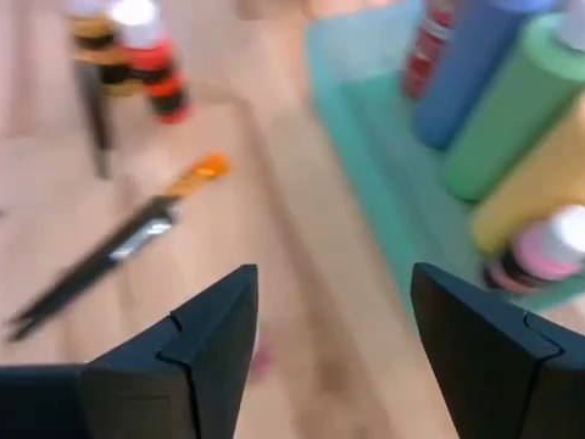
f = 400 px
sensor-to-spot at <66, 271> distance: 283 mm.
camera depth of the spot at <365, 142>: 333 mm.
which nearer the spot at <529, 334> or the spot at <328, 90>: The spot at <529, 334>.
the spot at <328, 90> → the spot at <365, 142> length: 54 mm.
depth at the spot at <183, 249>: 291 mm.
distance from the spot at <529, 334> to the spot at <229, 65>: 357 mm.
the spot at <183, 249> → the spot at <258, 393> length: 113 mm.
